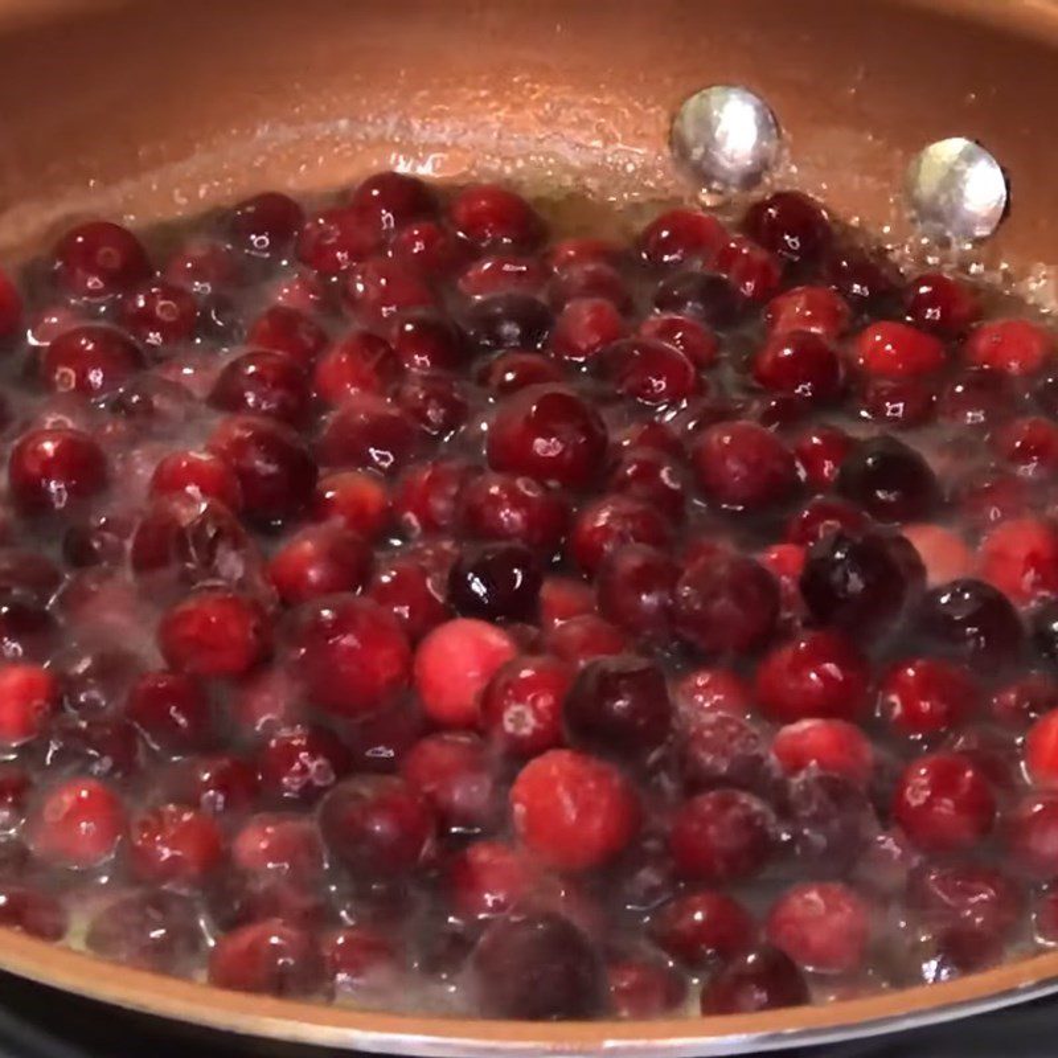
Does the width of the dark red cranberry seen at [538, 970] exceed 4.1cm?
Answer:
no
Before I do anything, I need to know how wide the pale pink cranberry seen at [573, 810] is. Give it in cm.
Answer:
Around 1.8cm, I'd say.
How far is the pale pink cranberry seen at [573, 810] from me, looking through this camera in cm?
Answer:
33.2cm, roughly.
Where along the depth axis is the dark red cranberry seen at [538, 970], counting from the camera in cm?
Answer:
30.8cm.
